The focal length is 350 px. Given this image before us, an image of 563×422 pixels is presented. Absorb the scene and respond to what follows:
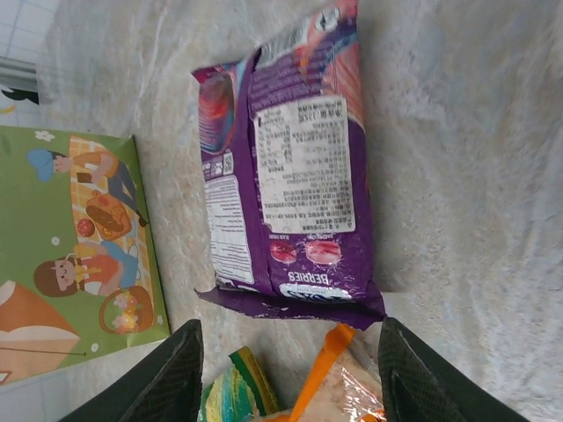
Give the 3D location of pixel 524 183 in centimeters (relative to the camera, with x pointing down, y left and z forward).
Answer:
(-1.0, -8.6, 12.2)

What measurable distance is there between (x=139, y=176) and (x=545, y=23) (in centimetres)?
32.6

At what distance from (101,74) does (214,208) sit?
0.31 meters

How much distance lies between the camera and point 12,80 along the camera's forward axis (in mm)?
673

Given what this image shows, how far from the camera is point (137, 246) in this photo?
30.6 centimetres

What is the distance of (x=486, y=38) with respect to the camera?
127 millimetres

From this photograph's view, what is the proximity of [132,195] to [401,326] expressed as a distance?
0.29 metres

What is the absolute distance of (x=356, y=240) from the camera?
0.15 m

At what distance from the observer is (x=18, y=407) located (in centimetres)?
60.1

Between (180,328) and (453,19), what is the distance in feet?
0.49

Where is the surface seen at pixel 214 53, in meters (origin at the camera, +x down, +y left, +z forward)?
(-0.115, 0.051, 0.248)

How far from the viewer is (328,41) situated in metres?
0.15

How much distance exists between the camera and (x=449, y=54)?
5.39 inches

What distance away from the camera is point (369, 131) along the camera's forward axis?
0.16 meters

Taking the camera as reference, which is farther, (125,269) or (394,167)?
(125,269)

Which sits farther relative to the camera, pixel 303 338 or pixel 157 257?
pixel 157 257

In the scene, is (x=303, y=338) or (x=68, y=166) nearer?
(x=303, y=338)

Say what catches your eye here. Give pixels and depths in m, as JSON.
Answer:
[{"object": "purple glossy packet", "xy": [290, 176], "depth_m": 0.162}]
